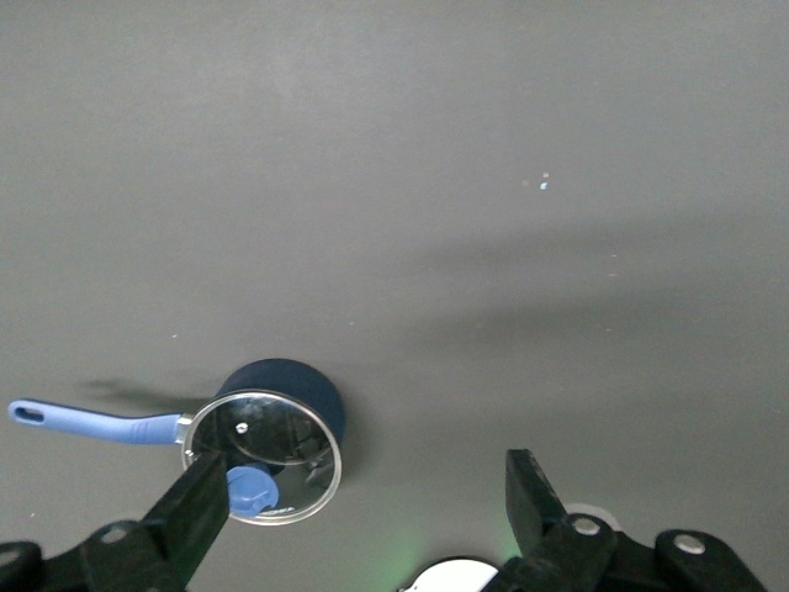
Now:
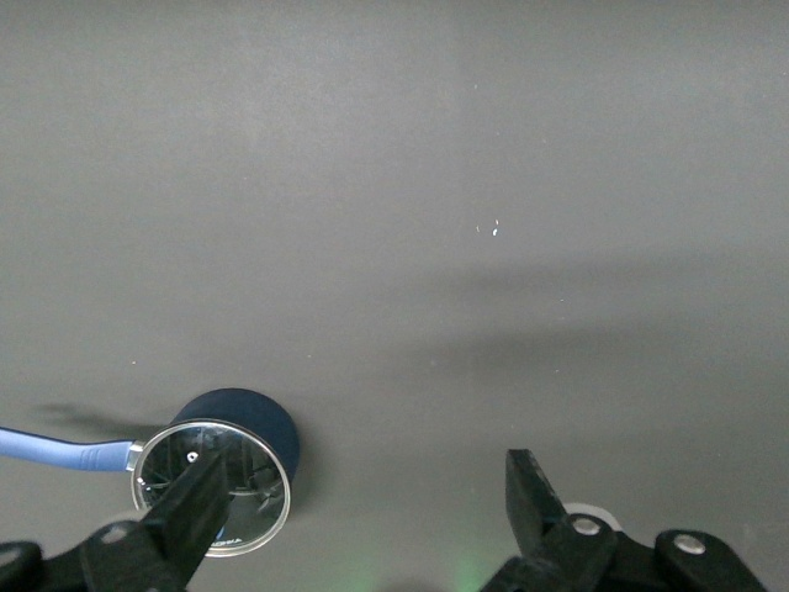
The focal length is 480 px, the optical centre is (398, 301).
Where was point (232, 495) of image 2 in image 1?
[281, 465]
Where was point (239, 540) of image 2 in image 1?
[292, 509]
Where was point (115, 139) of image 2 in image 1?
[143, 104]
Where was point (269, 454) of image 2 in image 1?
[317, 423]
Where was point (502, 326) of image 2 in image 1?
[551, 285]
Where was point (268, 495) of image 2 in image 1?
[314, 465]
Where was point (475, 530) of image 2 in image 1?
hidden
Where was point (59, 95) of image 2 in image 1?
[83, 59]
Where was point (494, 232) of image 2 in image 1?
[543, 186]
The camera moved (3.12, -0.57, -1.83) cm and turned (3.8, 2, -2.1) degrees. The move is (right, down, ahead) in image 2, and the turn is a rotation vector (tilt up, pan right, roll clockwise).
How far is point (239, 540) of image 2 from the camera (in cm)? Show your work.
Match in image 1: (292, 509)
Lens distortion: small
Without the rotation = (292, 509) rotated by (-3.8, -2, 2.1) degrees = (262, 545)
Shift in x = 262 - 239 = 23 px
Pixels from centre = 262 - 398 = -136 px
Depth = (focal length × move right - pixels from centre × move ahead) / shift = (480 × 3.12 - (-136) × (-1.83)) / 23 = (1497.6 - 248.88) / 23 = 1248.72 / 23 = 54.3 cm
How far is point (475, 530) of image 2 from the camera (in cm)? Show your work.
Match in image 1: hidden, so can't triangulate
Depth by eye ≈ 63.1 cm
